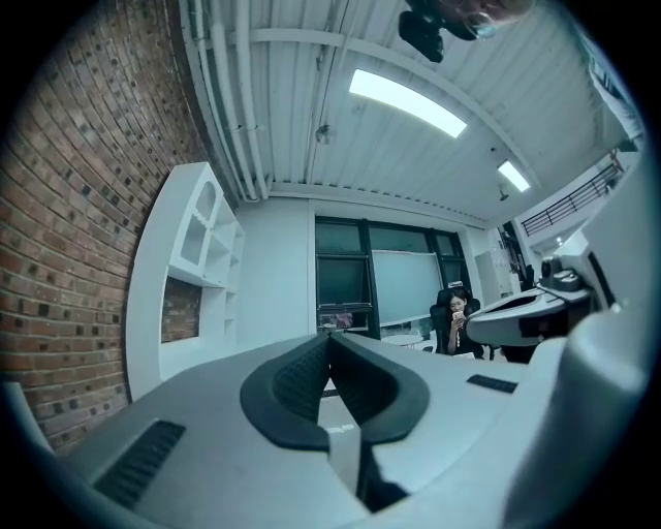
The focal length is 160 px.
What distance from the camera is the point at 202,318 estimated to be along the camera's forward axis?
100.8 centimetres

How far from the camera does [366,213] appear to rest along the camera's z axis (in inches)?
100.24

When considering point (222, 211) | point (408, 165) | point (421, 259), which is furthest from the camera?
point (421, 259)

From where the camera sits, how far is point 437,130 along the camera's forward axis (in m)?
1.288

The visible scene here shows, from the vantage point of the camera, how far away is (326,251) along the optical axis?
2322 millimetres

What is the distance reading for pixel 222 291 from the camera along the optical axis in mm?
1116

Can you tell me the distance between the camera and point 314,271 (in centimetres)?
193.8

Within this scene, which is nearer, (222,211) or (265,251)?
(222,211)

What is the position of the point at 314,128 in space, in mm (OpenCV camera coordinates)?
(-156, -1426, 1381)

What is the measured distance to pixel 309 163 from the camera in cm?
183.0

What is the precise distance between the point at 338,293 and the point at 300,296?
0.674m

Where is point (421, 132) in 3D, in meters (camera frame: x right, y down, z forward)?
(1.087, -1.498, 1.353)

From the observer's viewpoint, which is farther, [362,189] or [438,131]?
[362,189]

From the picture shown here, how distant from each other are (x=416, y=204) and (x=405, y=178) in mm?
756

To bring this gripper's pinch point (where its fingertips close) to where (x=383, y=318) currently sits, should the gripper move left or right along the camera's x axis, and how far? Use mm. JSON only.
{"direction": "right", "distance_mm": 830}

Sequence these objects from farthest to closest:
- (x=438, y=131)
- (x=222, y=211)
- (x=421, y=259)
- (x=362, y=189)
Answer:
(x=421, y=259) → (x=362, y=189) → (x=438, y=131) → (x=222, y=211)

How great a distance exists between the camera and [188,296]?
0.970m

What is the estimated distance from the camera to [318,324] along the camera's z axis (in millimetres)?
2028

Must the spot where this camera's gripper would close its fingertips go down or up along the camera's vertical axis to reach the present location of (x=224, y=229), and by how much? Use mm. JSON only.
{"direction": "up", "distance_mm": 331}

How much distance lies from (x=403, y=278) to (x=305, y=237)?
5.908ft

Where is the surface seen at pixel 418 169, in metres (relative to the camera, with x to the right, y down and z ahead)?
(1.322, -1.336, 1.918)

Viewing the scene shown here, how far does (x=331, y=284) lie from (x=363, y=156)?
5.957 ft

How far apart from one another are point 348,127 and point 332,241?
1.623 metres

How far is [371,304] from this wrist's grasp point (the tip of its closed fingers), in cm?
226.3

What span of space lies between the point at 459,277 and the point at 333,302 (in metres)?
3.060

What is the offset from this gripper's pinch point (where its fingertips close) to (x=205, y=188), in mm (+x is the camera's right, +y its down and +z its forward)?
(-781, -503, 658)
